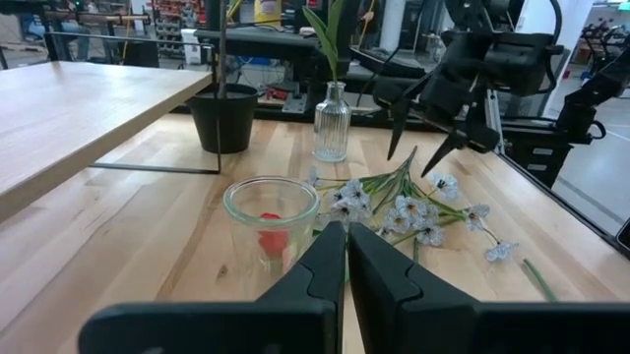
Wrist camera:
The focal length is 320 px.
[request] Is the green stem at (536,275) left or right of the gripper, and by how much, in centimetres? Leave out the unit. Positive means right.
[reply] 21
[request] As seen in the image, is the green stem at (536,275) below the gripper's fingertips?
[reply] yes
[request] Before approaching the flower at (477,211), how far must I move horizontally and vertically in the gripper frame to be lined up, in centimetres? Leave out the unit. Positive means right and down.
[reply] (20, 13)
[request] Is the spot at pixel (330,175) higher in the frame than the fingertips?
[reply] yes
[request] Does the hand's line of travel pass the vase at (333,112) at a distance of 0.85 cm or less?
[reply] no
